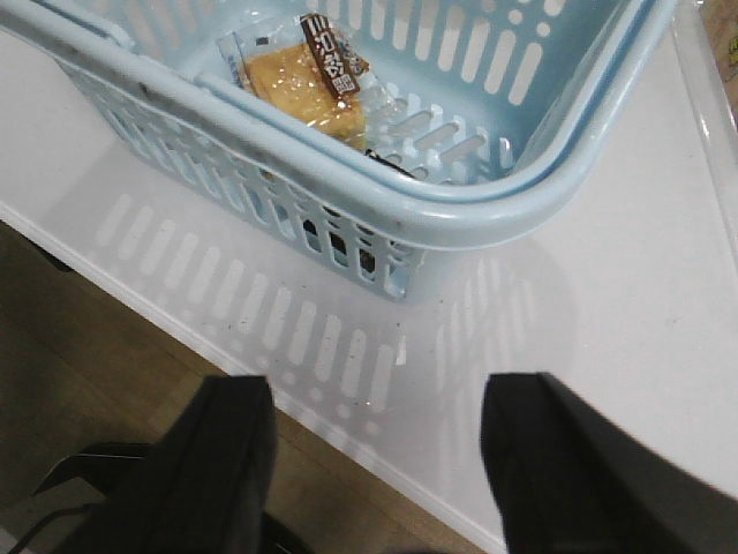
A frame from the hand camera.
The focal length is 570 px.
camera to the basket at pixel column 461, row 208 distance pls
~18.8 centimetres

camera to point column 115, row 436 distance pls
~112.1 centimetres

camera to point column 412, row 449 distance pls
~34.2 centimetres

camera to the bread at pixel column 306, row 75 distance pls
~37.7 centimetres

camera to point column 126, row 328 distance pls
~120.8 centimetres

